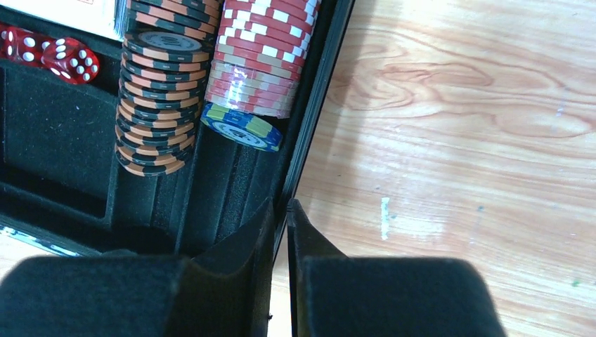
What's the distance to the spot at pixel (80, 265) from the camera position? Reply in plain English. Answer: The z-distance from the camera to the spot at pixel (80, 265) is 3 cm.
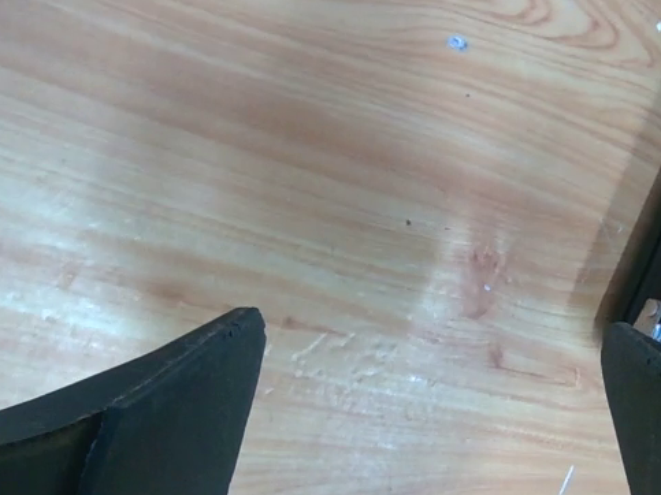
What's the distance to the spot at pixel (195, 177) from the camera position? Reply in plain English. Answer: The z-distance from the camera to the spot at pixel (195, 177) is 19 cm.
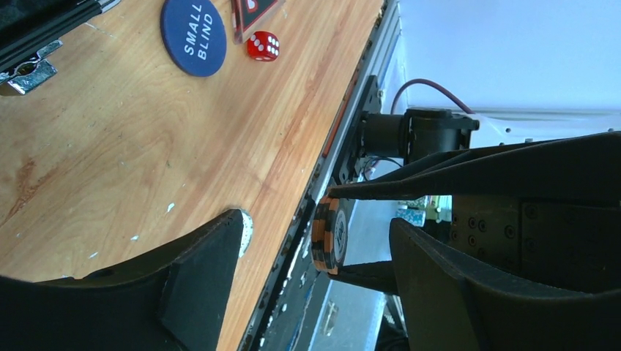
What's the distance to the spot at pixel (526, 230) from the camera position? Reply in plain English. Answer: The z-distance from the camera to the spot at pixel (526, 230) is 14 cm.
